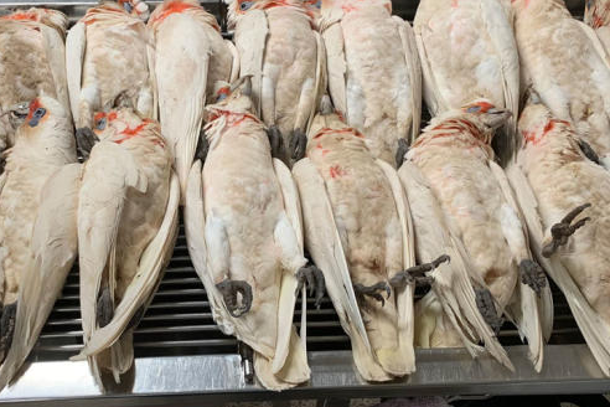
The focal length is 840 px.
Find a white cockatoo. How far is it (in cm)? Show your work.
Location: (249, 241)
Endpoints: (220, 89), (279, 387)
Apparent span = √((279 - 220)² + (387 - 89)²) = 304 px
Physical span ≈ 32.5 cm
Depth = focal length · physical span / apparent span = 840 · 32.5 / 304 = 89.8 cm
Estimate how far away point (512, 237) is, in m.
0.92
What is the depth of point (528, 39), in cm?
111.0
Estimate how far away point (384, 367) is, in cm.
84.0
